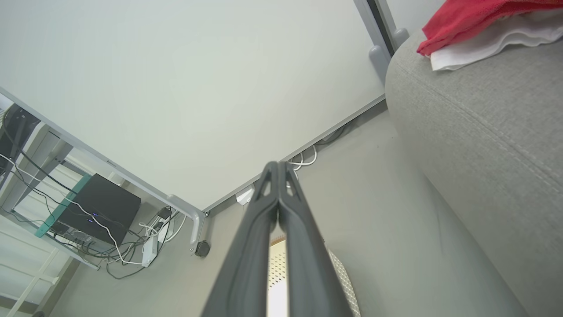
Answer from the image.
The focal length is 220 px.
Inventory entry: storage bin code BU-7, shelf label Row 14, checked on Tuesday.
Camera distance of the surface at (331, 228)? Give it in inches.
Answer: 24.7 inches
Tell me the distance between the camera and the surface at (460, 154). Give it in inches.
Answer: 9.2 inches
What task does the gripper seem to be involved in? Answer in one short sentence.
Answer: It seems to be handling or picking up cloth items, perhaps to put them in a basket.
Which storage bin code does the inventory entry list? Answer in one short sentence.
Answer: The storage bin code listed is BU-7.
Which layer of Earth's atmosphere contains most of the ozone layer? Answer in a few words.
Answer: The stratosphere
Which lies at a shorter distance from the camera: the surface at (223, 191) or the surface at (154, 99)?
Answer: The surface at (154, 99)
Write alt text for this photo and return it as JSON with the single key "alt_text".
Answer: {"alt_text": "A tilted view past a gripper's fingers of a room with a grey upholstered piece of furniture, a large white panel and tangled cables on the floor."}
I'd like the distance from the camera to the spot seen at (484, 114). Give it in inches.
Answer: 8.1 inches
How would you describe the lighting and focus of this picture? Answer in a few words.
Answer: Bright, slightly washed out; gripper blurry
